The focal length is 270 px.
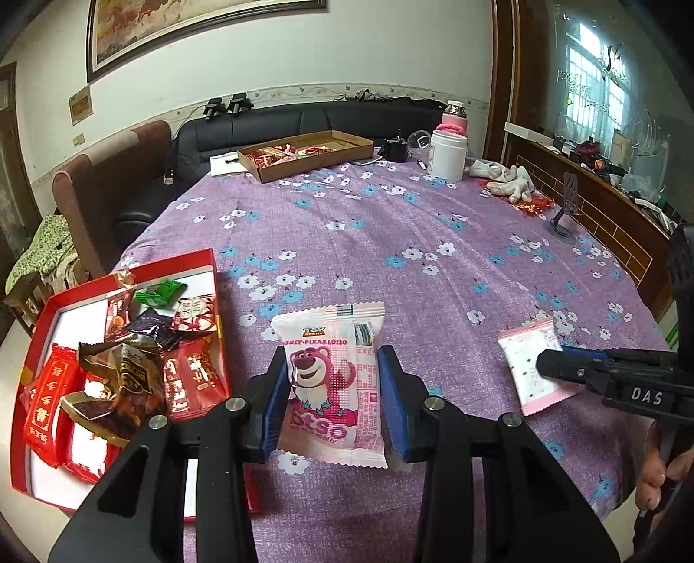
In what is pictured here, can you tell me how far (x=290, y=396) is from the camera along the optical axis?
0.10 meters

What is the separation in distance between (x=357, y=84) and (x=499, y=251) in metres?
1.63

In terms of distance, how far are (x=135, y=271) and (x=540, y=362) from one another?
0.40 meters

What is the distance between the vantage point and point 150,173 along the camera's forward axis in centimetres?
125.5

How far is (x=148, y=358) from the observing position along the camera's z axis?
165mm

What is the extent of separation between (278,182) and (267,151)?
0.513ft

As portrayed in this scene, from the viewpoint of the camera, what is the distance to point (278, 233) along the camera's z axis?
35.9 cm

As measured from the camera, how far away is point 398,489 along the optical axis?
129mm

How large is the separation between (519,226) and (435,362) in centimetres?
34.2

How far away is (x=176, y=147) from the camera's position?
1.33 meters

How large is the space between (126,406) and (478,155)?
223.0cm

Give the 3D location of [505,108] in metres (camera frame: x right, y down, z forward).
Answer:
(1.111, -1.131, 1.181)

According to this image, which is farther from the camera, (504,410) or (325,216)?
(325,216)

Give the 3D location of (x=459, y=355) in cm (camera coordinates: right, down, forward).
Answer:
(10.9, 6.3, 20.8)

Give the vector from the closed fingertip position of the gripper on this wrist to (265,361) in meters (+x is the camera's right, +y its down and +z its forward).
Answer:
(-0.056, 0.029, 0.077)

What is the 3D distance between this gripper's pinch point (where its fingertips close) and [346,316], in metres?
0.02

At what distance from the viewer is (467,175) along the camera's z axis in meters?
0.57

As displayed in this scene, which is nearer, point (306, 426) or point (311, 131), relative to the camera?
point (306, 426)

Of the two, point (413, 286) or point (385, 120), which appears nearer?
point (413, 286)

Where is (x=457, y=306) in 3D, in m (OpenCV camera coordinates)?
(0.126, 0.024, 0.252)

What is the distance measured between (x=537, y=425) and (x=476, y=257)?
22.2 centimetres

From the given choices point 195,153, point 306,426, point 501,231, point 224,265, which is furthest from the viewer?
point 195,153

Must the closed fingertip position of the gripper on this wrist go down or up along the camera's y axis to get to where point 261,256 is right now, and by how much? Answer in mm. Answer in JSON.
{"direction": "up", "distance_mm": 68}

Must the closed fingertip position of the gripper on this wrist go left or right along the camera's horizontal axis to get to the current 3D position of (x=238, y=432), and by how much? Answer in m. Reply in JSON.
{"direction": "left", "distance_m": 0.028}

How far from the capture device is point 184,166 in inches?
52.69

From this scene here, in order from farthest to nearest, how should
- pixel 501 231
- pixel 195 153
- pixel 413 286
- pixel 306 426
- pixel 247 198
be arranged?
pixel 195 153 → pixel 247 198 → pixel 501 231 → pixel 413 286 → pixel 306 426

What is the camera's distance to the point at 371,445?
0.10 m
